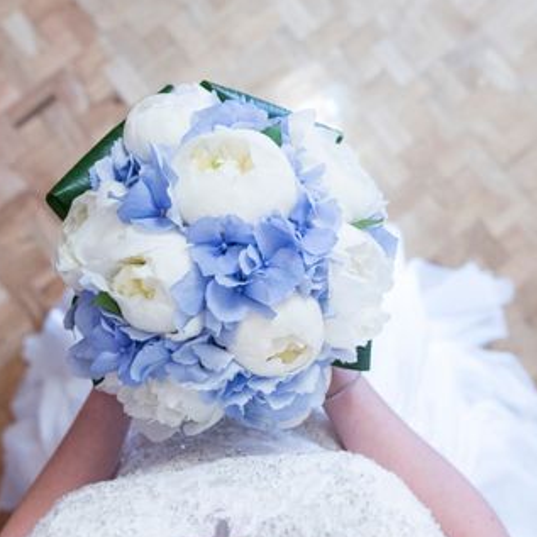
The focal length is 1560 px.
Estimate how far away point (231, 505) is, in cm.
104.4
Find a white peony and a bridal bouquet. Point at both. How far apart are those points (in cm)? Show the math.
White peony: pixel (124, 261), depth ~ 100.2 cm
Bridal bouquet: pixel (221, 261), depth ~ 99.1 cm
Offset across the image ~ 6.2 cm
Depth offset = 100.2 - 99.1 = 1.1 cm
Straight-line distance = sqrt(offset across the image**2 + depth offset**2) = sqrt(6.2**2 + 1.1**2) = 6.3 cm
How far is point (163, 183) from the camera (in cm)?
100.4
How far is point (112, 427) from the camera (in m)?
1.237
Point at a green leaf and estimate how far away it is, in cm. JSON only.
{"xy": [80, 175], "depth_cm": 118.8}
